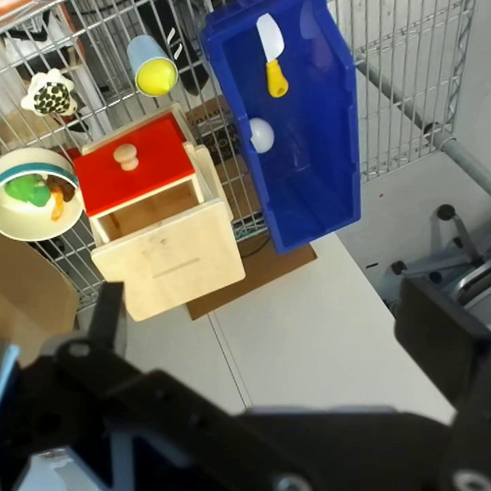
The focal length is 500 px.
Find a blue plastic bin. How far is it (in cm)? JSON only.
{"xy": [305, 171], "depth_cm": 78.0}
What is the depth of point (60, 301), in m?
0.816
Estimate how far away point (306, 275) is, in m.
1.521
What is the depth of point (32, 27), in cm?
88.6
